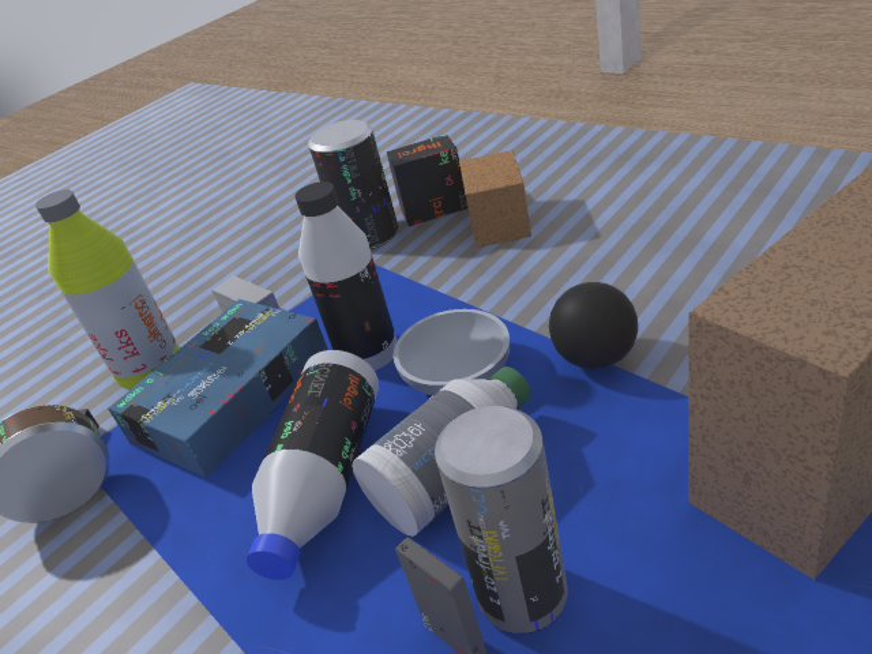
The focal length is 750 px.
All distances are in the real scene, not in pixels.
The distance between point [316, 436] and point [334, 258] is 5.6 inches.
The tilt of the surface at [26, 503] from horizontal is 90 degrees.
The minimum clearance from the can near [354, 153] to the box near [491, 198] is 3.1 inches.
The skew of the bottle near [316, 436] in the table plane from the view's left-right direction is 80 degrees.
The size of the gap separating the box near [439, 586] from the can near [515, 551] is 0.6 inches.
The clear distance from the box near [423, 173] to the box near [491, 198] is 0.3 inches.
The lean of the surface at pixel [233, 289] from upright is 89 degrees.
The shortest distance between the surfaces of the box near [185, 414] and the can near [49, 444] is 0.7 inches.
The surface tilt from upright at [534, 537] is 0 degrees.
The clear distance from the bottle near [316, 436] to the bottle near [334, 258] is 1.6 inches.
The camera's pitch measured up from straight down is 53 degrees.
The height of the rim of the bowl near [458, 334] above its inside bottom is 1.1 inches.
